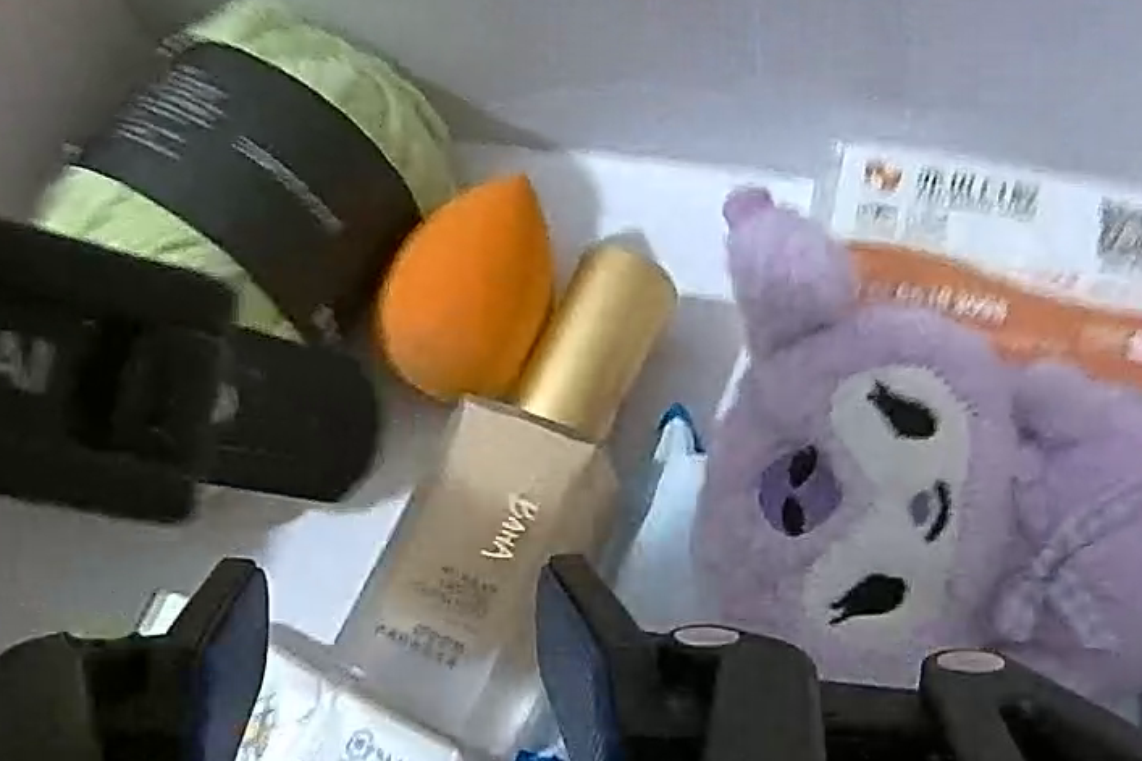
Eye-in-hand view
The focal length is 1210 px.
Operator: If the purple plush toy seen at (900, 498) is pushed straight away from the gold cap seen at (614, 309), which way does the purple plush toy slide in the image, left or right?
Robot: right
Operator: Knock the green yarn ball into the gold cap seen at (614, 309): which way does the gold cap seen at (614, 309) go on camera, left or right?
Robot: right
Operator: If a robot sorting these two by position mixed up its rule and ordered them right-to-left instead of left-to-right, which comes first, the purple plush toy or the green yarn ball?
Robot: the purple plush toy
